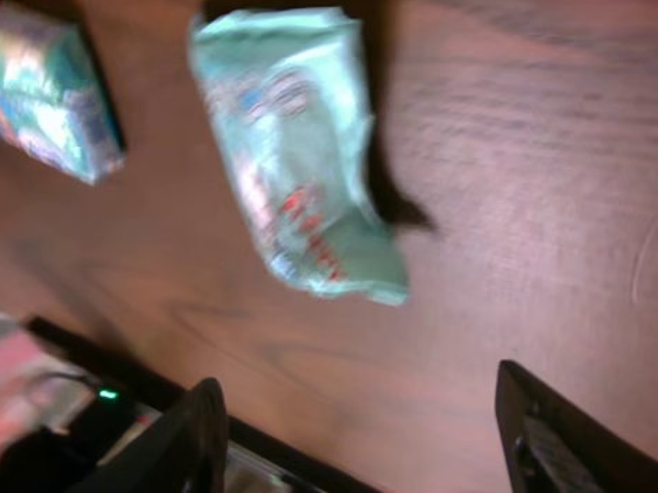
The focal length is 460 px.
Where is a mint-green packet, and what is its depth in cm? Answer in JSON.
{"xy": [274, 60], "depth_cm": 13.3}
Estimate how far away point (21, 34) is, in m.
0.195
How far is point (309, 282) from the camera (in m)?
0.174
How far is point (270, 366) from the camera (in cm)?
33.8
